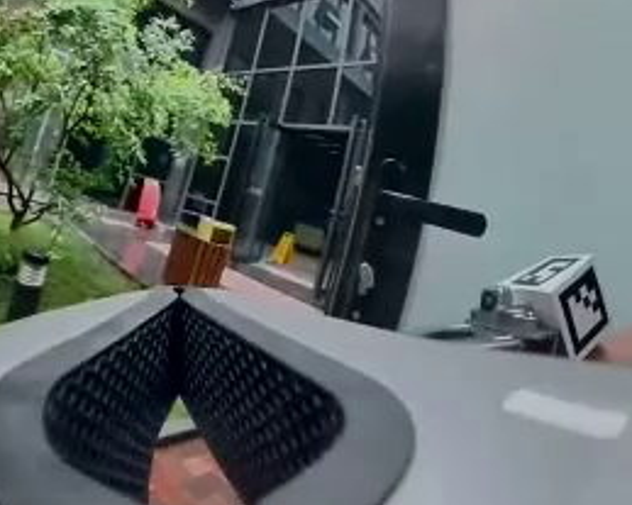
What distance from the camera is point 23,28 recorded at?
1.544 metres

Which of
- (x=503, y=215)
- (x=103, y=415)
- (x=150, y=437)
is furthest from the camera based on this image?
(x=503, y=215)

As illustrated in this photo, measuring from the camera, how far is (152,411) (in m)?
0.102

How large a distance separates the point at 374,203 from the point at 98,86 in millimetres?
2424

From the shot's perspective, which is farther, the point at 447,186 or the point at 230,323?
the point at 447,186

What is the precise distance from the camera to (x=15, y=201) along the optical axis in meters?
2.257

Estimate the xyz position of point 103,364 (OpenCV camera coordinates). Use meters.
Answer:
(-0.044, 0.028, 0.076)

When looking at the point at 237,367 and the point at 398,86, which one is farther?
the point at 398,86

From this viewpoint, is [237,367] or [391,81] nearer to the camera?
[237,367]

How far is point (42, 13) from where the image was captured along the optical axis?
1.545m

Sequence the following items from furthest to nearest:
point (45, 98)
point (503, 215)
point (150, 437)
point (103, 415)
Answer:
point (45, 98), point (503, 215), point (150, 437), point (103, 415)

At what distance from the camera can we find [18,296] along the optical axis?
142.7cm

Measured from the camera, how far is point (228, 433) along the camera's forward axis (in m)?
0.102

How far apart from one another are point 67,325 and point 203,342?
3.7cm

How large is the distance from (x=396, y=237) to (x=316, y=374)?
428mm

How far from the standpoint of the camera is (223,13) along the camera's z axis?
5.467 metres

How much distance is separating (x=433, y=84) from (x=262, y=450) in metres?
0.507

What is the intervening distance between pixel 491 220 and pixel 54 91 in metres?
2.528

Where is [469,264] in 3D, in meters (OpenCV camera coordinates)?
(0.188, 0.021, 0.488)

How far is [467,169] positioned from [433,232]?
0.090m

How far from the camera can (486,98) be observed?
0.473 meters

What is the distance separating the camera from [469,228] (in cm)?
42.4

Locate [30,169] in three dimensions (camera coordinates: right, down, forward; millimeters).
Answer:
(-2140, -510, 2210)
